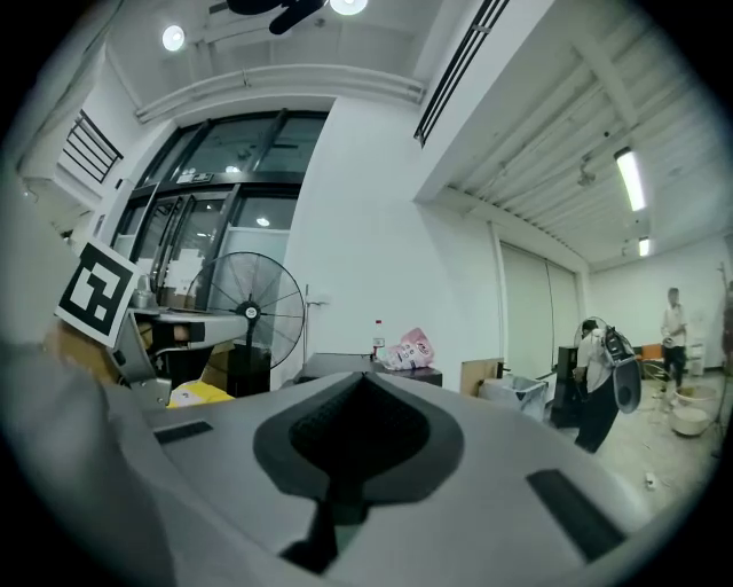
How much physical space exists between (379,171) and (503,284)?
199.6 cm

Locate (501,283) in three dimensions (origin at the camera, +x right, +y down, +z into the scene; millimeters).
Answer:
(1622, -82, 1793)

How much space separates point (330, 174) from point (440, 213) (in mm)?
1284

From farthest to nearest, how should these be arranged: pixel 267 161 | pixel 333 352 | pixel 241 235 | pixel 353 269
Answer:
pixel 267 161
pixel 241 235
pixel 353 269
pixel 333 352

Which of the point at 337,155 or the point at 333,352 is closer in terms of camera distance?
the point at 333,352

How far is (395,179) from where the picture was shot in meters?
1.75

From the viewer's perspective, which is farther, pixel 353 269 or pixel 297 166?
pixel 297 166

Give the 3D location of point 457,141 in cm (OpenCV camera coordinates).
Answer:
(69.0, -114.4, 99.0)

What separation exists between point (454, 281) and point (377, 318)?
896 millimetres

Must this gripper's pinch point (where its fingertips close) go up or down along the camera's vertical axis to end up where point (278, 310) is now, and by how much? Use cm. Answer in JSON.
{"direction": "down", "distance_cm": 10.1}

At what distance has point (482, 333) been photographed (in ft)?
5.32

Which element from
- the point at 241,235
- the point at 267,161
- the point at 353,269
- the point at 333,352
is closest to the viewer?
the point at 333,352

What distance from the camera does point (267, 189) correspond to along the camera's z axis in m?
1.79

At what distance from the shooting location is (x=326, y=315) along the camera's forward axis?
1.33 metres

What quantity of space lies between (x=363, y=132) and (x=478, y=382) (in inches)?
130.93

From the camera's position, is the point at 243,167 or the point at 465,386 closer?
the point at 465,386

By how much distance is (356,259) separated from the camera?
1469 mm

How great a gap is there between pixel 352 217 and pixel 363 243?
29.0cm

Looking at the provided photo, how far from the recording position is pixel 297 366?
1.18m

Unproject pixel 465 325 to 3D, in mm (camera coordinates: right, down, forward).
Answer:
(988, 349, 1587)

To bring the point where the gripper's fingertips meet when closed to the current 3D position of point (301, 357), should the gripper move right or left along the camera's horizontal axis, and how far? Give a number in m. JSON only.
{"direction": "left", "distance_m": 0.488}

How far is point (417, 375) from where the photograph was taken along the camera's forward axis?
2.152ft

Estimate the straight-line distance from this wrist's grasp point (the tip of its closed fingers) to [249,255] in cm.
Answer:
119.6

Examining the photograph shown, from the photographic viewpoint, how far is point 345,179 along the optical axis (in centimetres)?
161.7

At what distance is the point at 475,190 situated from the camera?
1743 millimetres

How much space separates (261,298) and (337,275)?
61.0cm

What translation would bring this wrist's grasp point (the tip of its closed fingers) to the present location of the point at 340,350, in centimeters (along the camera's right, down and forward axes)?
(-20.4, 41.5, 119.3)
